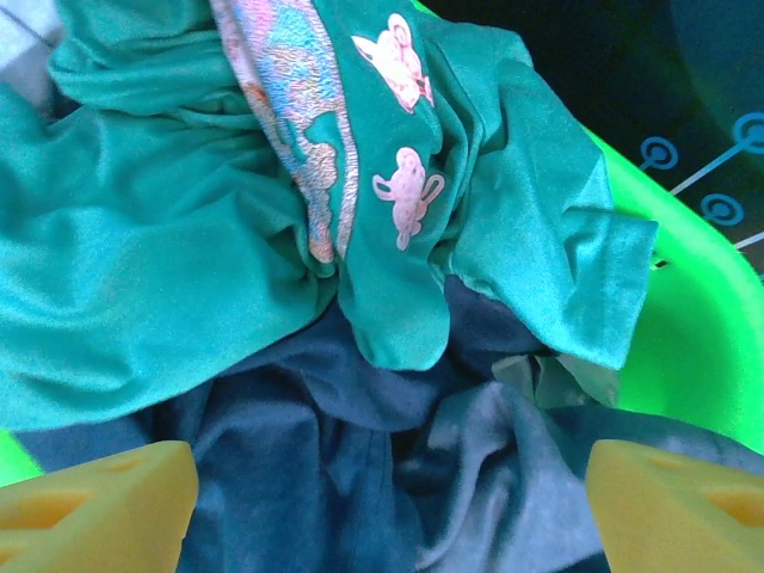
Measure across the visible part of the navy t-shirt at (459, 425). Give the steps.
True size ≈ 22.2 cm
Edge pixels: (84, 425), (689, 425)
Size in the image = 689 - 84 = 605 px
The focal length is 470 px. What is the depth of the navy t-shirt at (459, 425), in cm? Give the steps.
Distance = focal length * true size / size in the image = 470 * 22.2 / 605 = 17.2 cm
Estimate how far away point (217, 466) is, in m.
0.168
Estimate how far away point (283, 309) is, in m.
0.148
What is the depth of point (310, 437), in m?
0.172
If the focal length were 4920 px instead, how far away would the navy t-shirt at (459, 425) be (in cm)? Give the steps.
Distance = focal length * true size / size in the image = 4920 * 22.2 / 605 = 180.5 cm
